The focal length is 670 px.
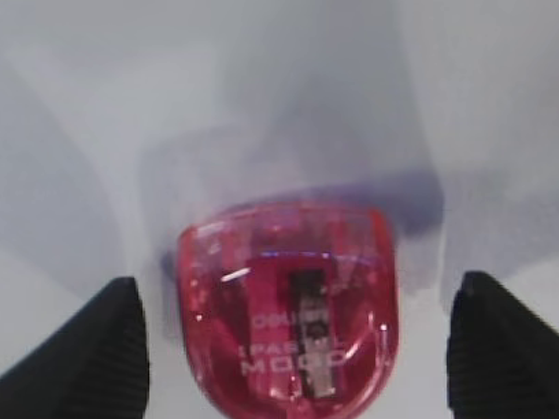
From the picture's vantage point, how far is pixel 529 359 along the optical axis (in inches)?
3.48

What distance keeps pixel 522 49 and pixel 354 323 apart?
5.4cm

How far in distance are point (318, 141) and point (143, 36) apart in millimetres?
35

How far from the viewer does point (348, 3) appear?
107mm

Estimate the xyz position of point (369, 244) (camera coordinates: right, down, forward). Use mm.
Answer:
(15, 6, 115)

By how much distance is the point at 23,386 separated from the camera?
0.085 m

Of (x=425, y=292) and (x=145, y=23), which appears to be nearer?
(x=145, y=23)

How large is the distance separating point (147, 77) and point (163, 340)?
53mm

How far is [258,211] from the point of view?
0.119 metres

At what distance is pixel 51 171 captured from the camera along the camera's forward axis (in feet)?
0.390

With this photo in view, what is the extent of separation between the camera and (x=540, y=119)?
0.382 ft

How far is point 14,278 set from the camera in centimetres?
12.8

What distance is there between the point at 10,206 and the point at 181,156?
1.25 inches

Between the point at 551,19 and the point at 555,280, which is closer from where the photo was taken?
the point at 551,19

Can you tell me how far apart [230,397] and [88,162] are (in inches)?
1.85

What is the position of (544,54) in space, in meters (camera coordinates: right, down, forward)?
(0.045, -0.026, 0.111)

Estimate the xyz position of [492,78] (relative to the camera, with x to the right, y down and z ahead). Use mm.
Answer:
(37, -22, 113)

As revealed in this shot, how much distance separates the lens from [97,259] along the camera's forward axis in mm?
127

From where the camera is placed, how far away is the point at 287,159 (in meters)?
0.119

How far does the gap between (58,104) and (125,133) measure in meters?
0.012
